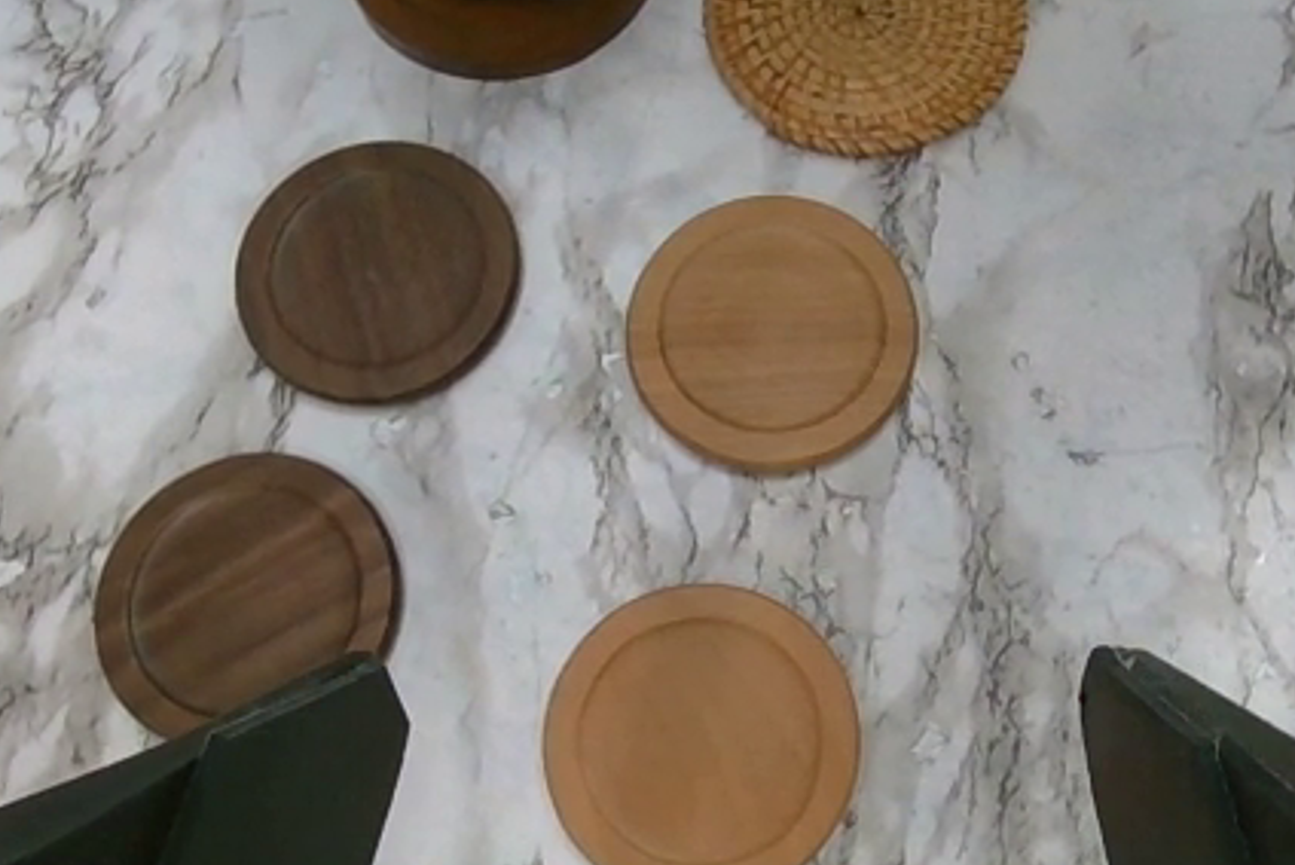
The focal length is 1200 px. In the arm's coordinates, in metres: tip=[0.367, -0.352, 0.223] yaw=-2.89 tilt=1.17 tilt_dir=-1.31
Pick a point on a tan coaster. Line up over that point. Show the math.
Tan coaster: pixel (700, 738)
Spot straight below the gripper: (785, 797)
Error right in the image ≈ -0.023 m
Error up in the image ≈ 0.017 m
Image right, in the arm's axes = (cos(yaw), sin(yaw)) = (cos(-2.89), sin(-2.89)) = (-0.969, -0.249)
Image up, in the arm's axes = (-sin(yaw), cos(yaw)) = (0.249, -0.969)
Move = error right × image right + error up × image up = -0.023 × (-0.969, -0.249) + 0.017 × (0.249, -0.969) = (0.027, -0.011) m
Goal = tip + move = (0.367, -0.352) + (0.027, -0.011) = (0.394, -0.363) m
Distance to move = √(0.027² + (-0.011)²) = 0.029 m
Lined up already (within 0.02 m)? 0.029 ≥ 0.02, so no
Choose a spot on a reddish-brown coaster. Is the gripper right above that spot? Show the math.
Reddish-brown coaster: pixel (245, 588)
Spot straight below the gripper: (785, 797)
Error right in the image ≈ -0.158 m
Error up in the image ≈ 0.061 m
Image right, in the arm's axes = (cos(yaw), sin(yaw)) = (cos(-2.89), sin(-2.89)) = (-0.969, -0.249)
Image up, in the arm's axes = (-sin(yaw), cos(yaw)) = (0.249, -0.969)
Move = error right × image right + error up × image up = -0.158 × (-0.969, -0.249) + 0.061 × (0.249, -0.969) = (0.168, -0.020) m
Goal = tip + move = (0.367, -0.352) + (0.168, -0.020) = (0.535, -0.372) m
Distance to move = √(0.168² + (-0.020)²) = 0.169 m
Lined up (within 0.02 m)? 0.169 ≥ 0.02, so no
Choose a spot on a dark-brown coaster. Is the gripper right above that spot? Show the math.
Dark-brown coaster: pixel (380, 273)
Spot straight below the gripper: (785, 797)
Error right in the image ≈ -0.125 m
Error up in the image ≈ 0.161 m
Image right, in the arm's axes = (cos(yaw), sin(yaw)) = (cos(-2.89), sin(-2.89)) = (-0.969, -0.249)
Image up, in the arm's axes = (-sin(yaw), cos(yaw)) = (0.249, -0.969)
Move = error right × image right + error up × image up = -0.125 × (-0.969, -0.249) + 0.161 × (0.249, -0.969) = (0.161, -0.125) m
Goal = tip + move = (0.367, -0.352) + (0.161, -0.125) = (0.528, -0.477) m
Distance to move = √(0.161² + (-0.125)²) = 0.204 m
Lined up (within 0.02 m)? 0.204 ≥ 0.02, so no
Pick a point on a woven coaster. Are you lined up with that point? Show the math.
Woven coaster: pixel (868, 13)
Spot straight below the gripper: (785, 797)
Error right in the image ≈ 0.030 m
Error up in the image ≈ 0.254 m
Image right, in the arm's axes = (cos(yaw), sin(yaw)) = (cos(-2.89), sin(-2.89)) = (-0.969, -0.249)
Image up, in the arm's axes = (-sin(yaw), cos(yaw)) = (0.249, -0.969)
Move = error right × image right + error up × image up = 0.030 × (-0.969, -0.249) + 0.254 × (0.249, -0.969) = (0.034, -0.254) m
Goal = tip + move = (0.367, -0.352) + (0.034, -0.254) = (0.401, -0.606) m
Distance to move = √(0.034² + (-0.254)²) = 0.256 m
Lined up (within 0.02 m)? 0.256 ≥ 0.02, so no
